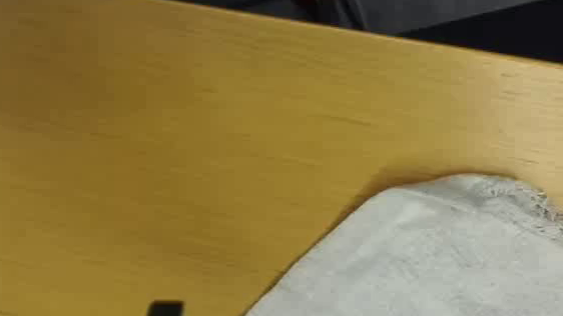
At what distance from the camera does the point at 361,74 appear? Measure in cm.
42.2 centimeters
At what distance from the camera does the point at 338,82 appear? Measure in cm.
42.3 centimeters
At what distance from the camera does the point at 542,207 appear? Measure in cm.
43.1 centimeters
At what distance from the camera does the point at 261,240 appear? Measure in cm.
44.3 centimeters
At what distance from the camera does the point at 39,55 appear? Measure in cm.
42.2 centimeters
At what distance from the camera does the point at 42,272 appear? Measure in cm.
44.7 centimeters
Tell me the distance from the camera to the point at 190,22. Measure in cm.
41.8 centimeters
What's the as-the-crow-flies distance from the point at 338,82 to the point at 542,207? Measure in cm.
13.8 centimeters
